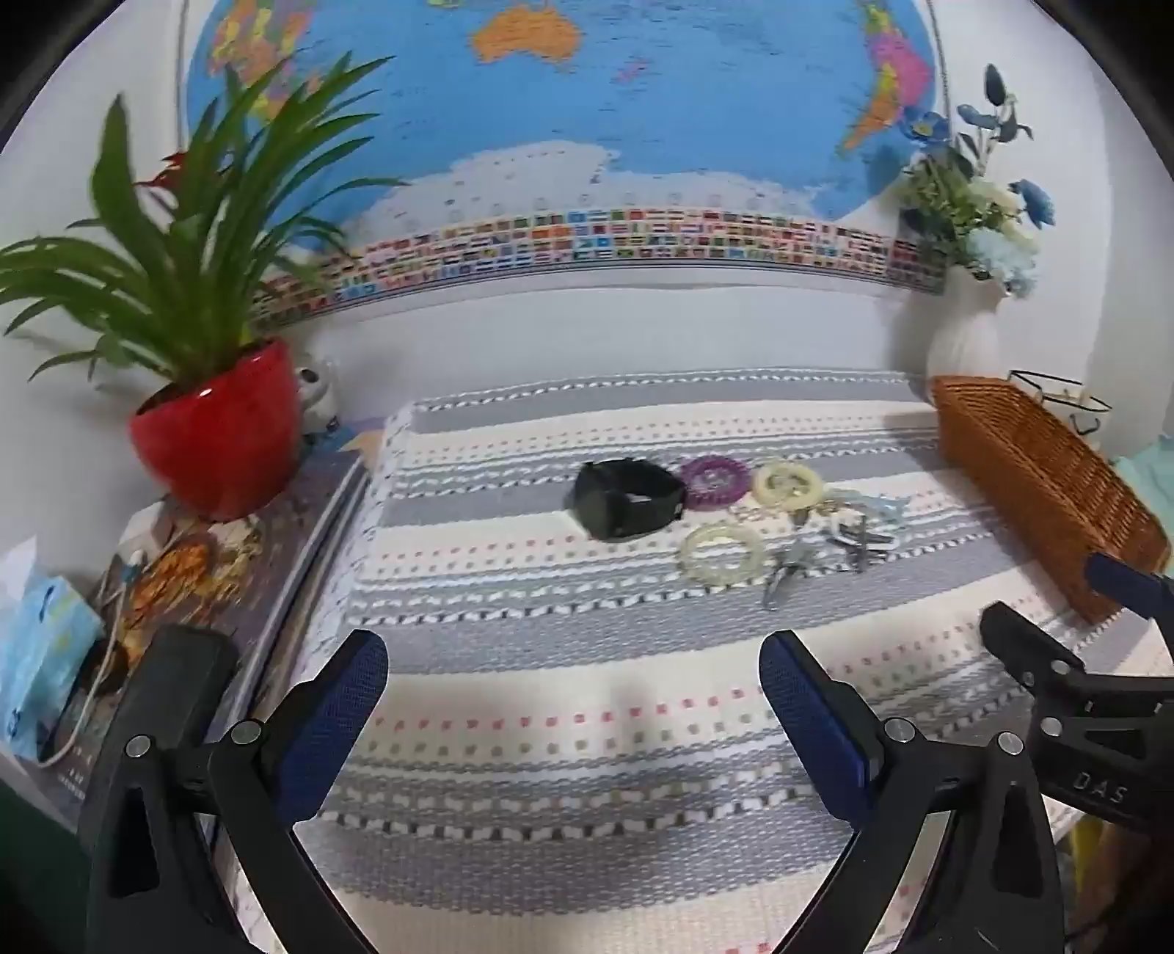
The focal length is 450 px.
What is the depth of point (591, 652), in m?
0.226
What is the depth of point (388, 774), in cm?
17.3
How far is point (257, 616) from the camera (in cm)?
21.0
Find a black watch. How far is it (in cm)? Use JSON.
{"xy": [625, 498], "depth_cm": 26.7}
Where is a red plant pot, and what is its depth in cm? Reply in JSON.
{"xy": [221, 445], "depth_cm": 25.1}
